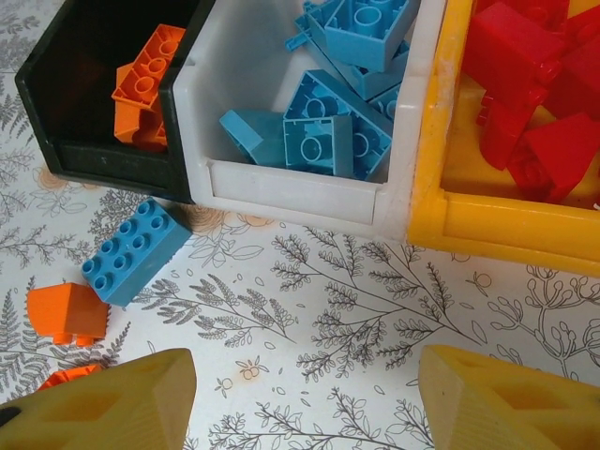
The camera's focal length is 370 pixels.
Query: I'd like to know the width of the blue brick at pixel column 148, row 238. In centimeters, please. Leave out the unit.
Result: 3.6
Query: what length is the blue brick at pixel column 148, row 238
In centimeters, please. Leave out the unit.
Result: 6.1
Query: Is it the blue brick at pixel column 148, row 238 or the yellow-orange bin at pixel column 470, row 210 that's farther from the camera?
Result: blue brick
